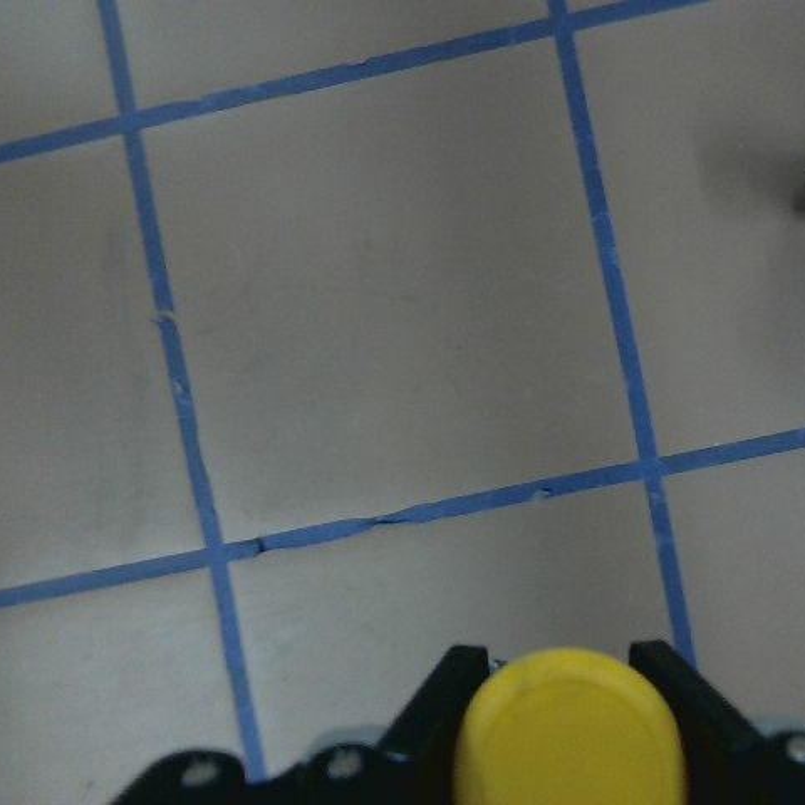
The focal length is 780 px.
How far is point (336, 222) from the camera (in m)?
0.419
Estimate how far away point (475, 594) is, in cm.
42.0
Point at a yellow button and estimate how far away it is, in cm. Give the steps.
Pixel: (567, 728)
Edges: (462, 727), (676, 727)
Size in the image = 676 - 462 = 214 px
Physical size ~ 3.6 cm
Depth = focal length * physical size / size in the image = 780 * 3.6 / 214 = 13.1 cm
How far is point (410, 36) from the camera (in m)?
0.415
